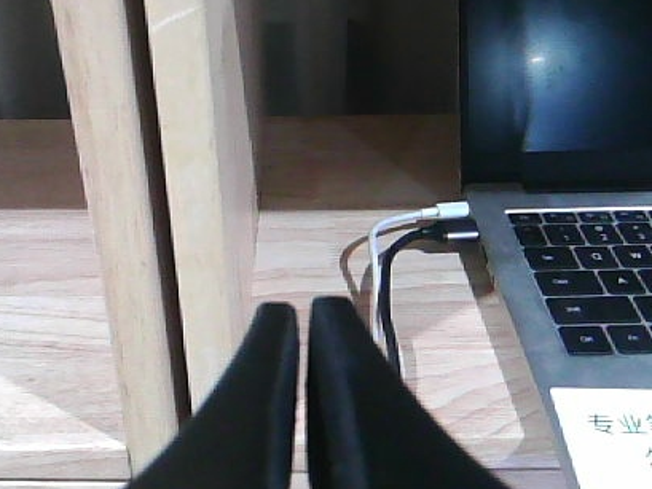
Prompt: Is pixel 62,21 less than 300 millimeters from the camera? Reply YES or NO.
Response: YES

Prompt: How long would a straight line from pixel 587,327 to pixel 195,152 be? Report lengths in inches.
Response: around 7.7 inches

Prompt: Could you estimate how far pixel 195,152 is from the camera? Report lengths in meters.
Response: around 0.246 meters

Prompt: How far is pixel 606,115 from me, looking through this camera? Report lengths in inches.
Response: around 17.4 inches

